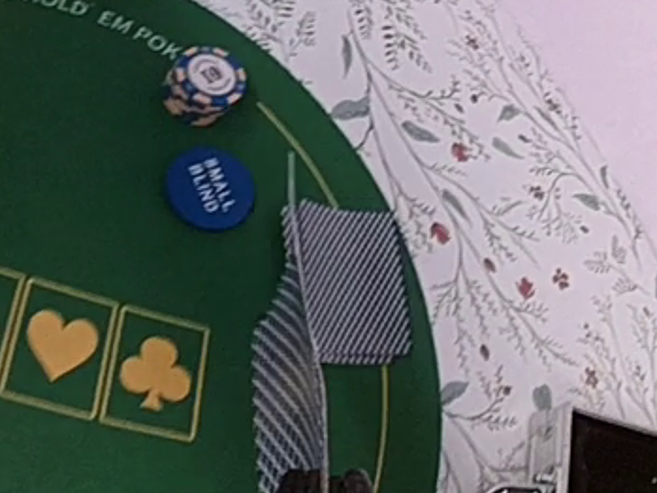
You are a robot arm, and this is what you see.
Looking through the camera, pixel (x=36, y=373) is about 10.0 in away.
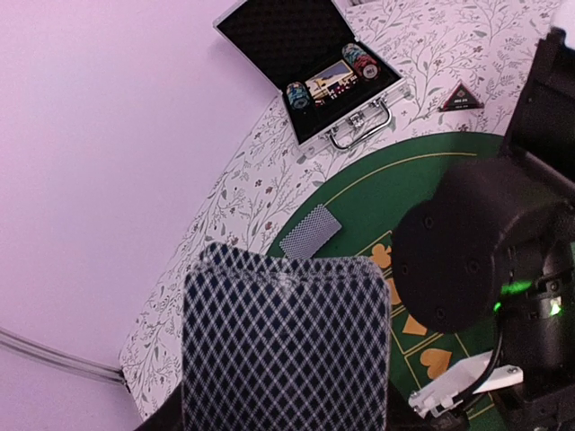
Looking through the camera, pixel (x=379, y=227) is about 14.0 in away.
